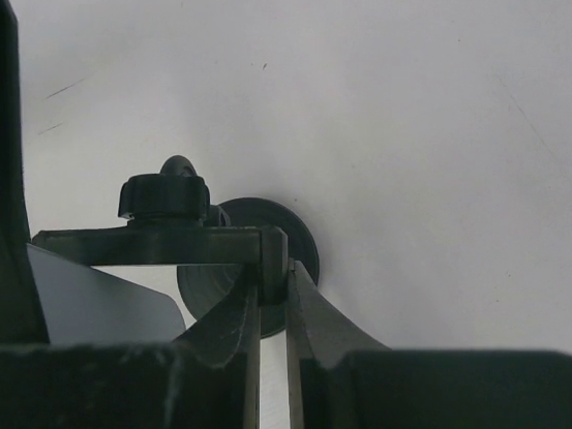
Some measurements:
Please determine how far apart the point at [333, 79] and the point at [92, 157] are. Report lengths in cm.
approx 24.6 centimetres

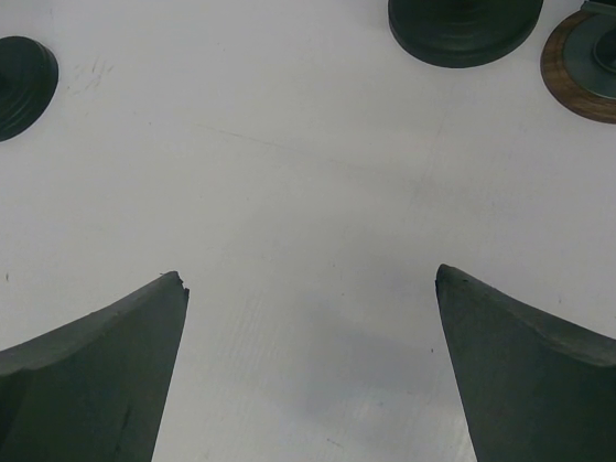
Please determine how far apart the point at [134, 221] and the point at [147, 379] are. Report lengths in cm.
approx 25.3 centimetres

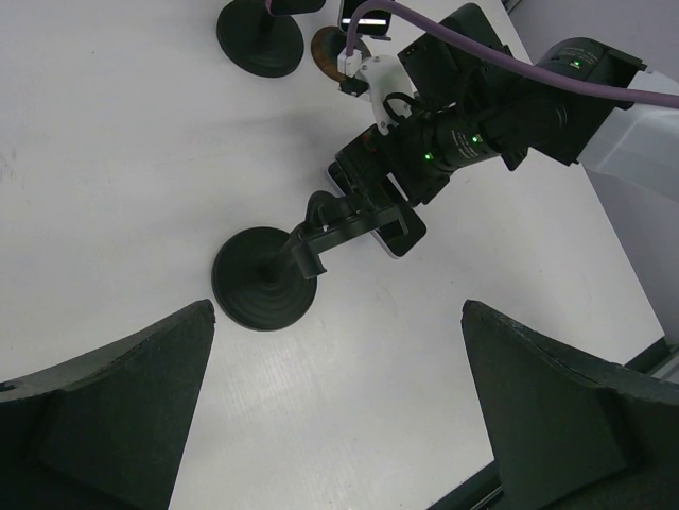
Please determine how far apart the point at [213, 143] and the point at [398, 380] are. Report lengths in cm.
approx 34.2 centimetres

